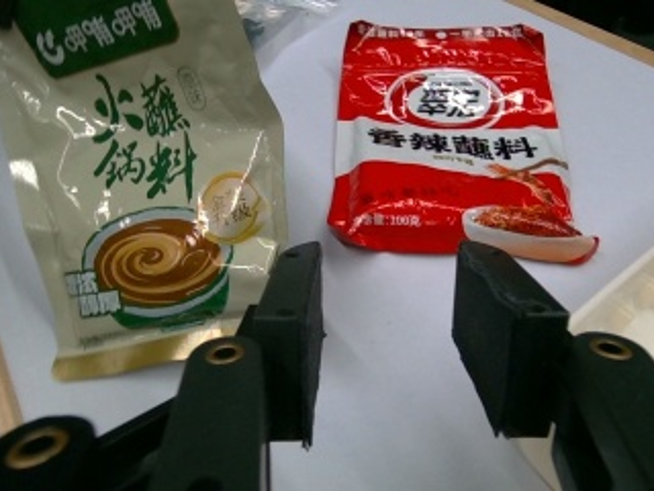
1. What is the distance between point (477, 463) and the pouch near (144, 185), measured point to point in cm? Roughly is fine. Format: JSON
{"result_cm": 18}
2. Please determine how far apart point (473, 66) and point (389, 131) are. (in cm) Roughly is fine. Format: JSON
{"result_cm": 10}
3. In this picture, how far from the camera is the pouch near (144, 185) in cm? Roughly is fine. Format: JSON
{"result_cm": 19}
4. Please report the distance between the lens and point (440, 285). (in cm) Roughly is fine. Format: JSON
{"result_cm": 23}
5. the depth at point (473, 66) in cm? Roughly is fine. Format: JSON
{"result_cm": 33}
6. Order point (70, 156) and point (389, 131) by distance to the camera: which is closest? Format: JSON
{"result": "point (70, 156)"}
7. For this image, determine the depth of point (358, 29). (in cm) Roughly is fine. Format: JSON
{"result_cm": 35}
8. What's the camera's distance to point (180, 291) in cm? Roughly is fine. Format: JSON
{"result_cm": 19}
